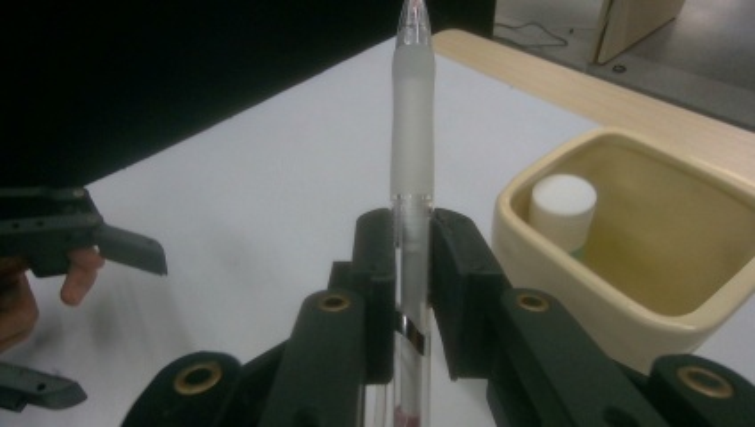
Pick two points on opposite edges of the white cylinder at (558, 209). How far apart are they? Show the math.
True size ≈ 2.5 cm
Edges: (531, 202), (591, 219)
Size in the image = √((591 - 531)² + (219 - 202)²) = 62 px
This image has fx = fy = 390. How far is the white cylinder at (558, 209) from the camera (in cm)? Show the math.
Distance = focal length · true size / size in the image = 390 · 2.5 / 62 = 15.7 cm
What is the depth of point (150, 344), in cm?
26.5
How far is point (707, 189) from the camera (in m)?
0.157
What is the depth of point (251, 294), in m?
0.281
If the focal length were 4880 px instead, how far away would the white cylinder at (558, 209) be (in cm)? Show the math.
Distance = focal length · true size / size in the image = 4880 · 2.5 / 62 = 196.8 cm
